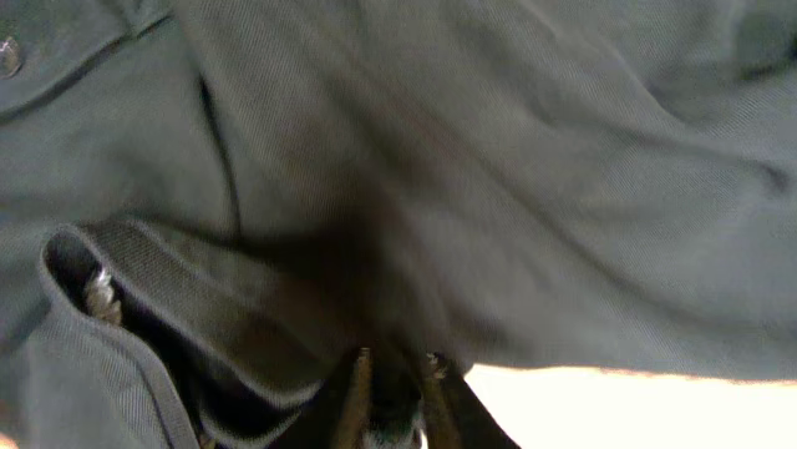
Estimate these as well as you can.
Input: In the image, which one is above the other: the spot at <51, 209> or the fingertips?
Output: The spot at <51, 209>.
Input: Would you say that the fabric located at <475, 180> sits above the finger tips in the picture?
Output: Yes.
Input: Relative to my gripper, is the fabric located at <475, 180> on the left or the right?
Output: Right.
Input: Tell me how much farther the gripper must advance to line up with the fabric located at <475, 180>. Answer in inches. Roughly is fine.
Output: Approximately 3in.
